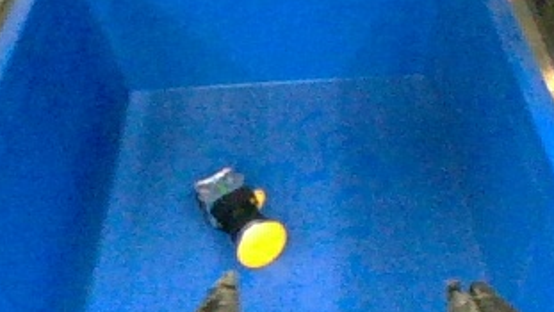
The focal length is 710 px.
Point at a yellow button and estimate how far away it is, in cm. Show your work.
Location: (262, 239)
Edge pixels: (237, 245), (284, 245)
Size in the image = 284 - 237 = 47 px
Actual size: about 3.4 cm
Depth = focal length * actual size / size in the image = 710 * 3.4 / 47 = 51.4 cm
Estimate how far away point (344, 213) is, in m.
0.558
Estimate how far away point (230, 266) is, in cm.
52.7
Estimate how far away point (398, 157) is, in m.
0.597
